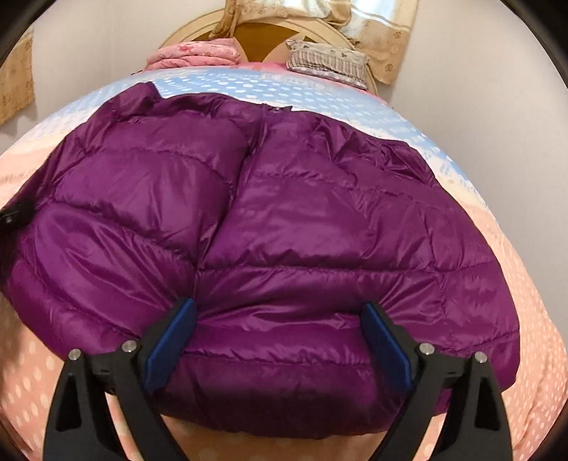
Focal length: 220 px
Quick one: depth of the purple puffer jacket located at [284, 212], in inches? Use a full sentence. The z-distance from the camera to the purple puffer jacket located at [284, 212] is 4.5 inches.
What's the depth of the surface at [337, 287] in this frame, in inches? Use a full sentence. The estimated depth of the surface at [337, 287] from the camera is 3.9 inches.
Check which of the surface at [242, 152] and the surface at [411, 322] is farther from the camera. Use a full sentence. Depth comparison of the surface at [242, 152] and the surface at [411, 322]: the farther is the surface at [242, 152].
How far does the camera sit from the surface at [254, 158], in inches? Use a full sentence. Relative to the camera, the surface at [254, 158] sits at a depth of 5.7 inches.
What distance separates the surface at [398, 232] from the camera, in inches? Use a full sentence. The surface at [398, 232] lies at roughly 4.7 inches from the camera.
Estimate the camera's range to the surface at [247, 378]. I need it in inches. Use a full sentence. The surface at [247, 378] has a depth from the camera of 2.8 inches.
